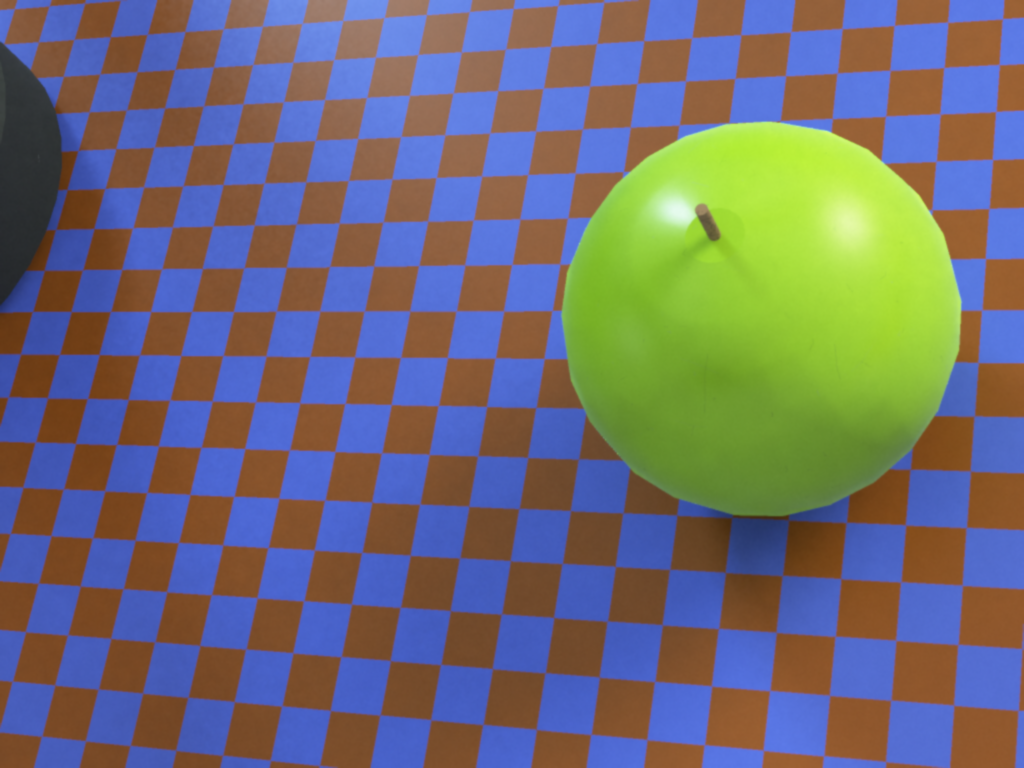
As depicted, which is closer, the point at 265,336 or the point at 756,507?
the point at 756,507

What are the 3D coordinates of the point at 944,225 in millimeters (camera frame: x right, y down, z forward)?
(97, -36, 402)

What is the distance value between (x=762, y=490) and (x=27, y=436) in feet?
0.703

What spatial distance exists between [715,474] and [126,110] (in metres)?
0.236

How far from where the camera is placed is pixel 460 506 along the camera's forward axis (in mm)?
416

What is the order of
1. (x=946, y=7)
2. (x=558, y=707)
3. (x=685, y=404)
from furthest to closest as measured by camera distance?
1. (x=946, y=7)
2. (x=558, y=707)
3. (x=685, y=404)

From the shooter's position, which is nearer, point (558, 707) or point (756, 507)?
point (756, 507)

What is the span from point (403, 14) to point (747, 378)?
195 millimetres

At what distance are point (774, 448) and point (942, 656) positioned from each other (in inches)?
2.52

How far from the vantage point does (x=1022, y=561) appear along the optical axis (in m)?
0.366

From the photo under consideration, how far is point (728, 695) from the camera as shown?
0.376m

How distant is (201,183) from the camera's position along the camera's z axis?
18.99 inches

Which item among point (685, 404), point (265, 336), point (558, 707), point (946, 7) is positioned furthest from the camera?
point (265, 336)

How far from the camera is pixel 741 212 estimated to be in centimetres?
33.5

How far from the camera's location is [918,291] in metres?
0.337

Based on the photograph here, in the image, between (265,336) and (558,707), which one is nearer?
(558,707)

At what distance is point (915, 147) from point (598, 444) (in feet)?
0.329

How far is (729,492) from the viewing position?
34.8 cm

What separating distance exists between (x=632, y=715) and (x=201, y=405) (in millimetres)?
142

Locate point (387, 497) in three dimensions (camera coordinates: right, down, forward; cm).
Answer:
(-2.9, 2.7, 42.3)

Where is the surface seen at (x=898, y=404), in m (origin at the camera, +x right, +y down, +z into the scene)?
(0.073, 0.004, 0.338)

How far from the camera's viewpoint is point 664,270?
0.337 metres

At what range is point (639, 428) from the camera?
34.6 cm
